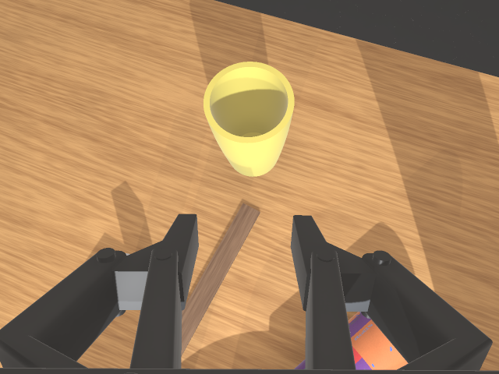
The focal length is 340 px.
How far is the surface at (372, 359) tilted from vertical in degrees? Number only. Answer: 86
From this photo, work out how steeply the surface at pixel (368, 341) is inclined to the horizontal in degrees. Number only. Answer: 27
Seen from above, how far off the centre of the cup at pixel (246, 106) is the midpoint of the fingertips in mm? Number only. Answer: 116
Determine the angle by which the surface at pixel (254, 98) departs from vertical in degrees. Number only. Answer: 4
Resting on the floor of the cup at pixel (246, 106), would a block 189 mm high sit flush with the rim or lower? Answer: no
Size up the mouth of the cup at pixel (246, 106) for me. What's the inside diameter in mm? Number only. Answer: 60
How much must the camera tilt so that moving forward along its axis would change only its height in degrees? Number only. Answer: 16
